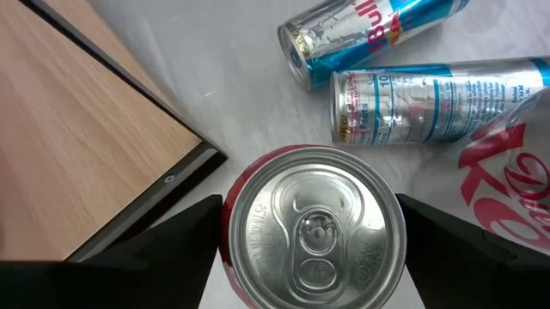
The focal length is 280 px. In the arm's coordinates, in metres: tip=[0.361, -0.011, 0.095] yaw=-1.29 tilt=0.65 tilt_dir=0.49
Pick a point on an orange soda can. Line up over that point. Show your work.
Orange soda can: pixel (314, 227)
Where the gripper would land: (303, 206)
Gap right in the image: about 0.005 m
Gap up in the image: about -0.009 m
Image right, in the arm's axes = (cos(yaw), sin(yaw)) = (cos(-1.29), sin(-1.29)) = (0.277, -0.961)
Image up, in the arm's axes = (-sin(yaw), cos(yaw)) = (0.961, 0.277)
Move = gap right * image right + gap up * image up = 0.005 * (0.277, -0.961) + (-0.009) * (0.961, 0.277) = (-0.007, -0.007) m
Target = tip + move = (0.361, -0.011) + (-0.007, -0.007) = (0.354, -0.018) m
Distance to move = sqrt((-0.007)^2 + (-0.007)^2) = 0.010 m
Already lined up (within 0.02 m)? 0.010 < 0.02, so yes
